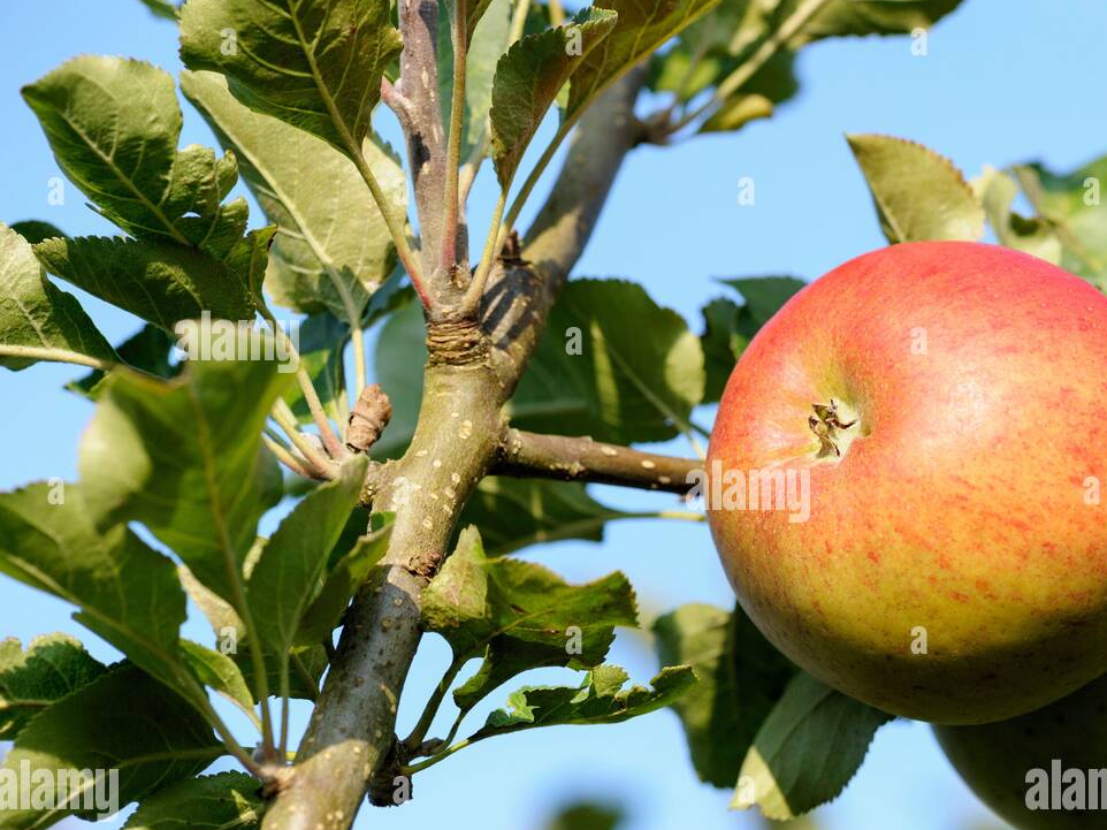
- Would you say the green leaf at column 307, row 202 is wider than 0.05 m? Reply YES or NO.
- NO.
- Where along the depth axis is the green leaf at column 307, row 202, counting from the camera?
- 0.413 m.
